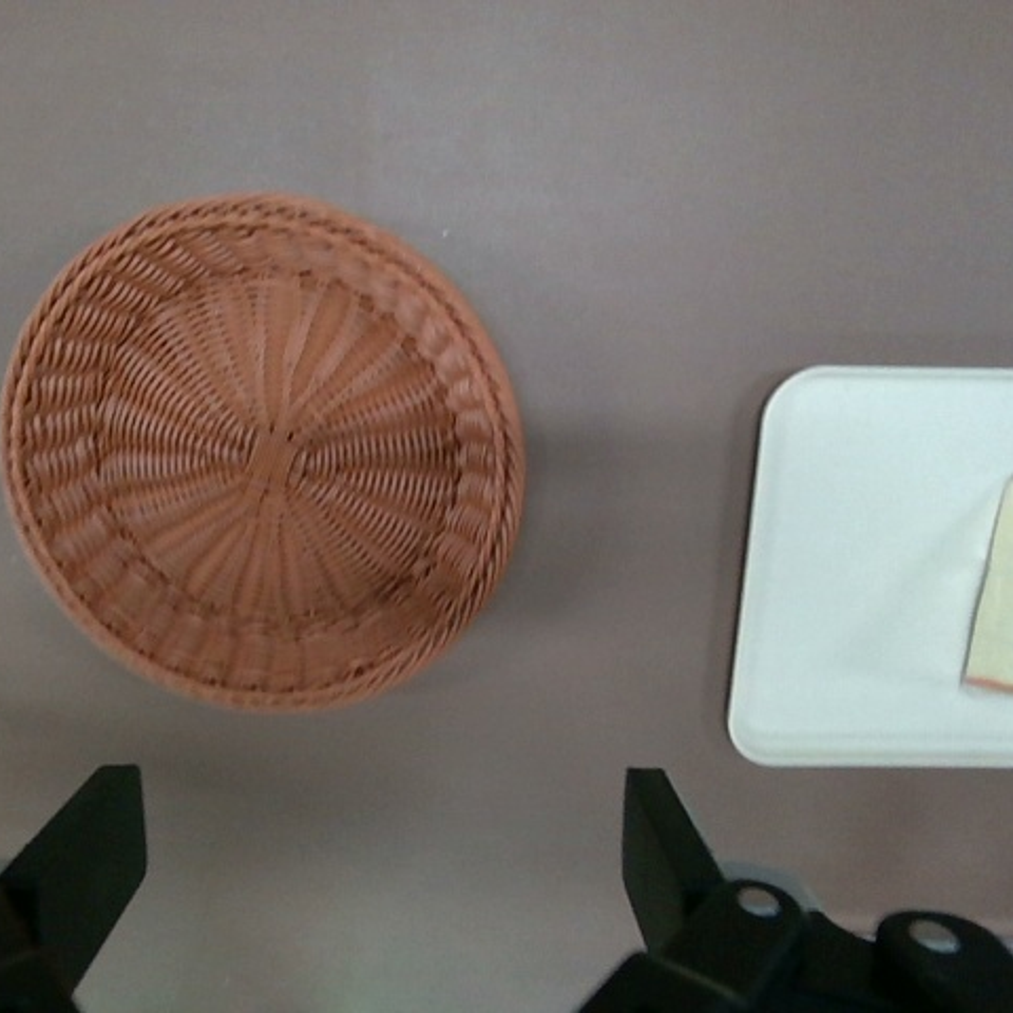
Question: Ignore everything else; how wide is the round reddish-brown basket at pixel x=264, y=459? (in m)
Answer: 0.288 m

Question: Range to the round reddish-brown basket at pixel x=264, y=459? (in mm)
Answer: 495 mm

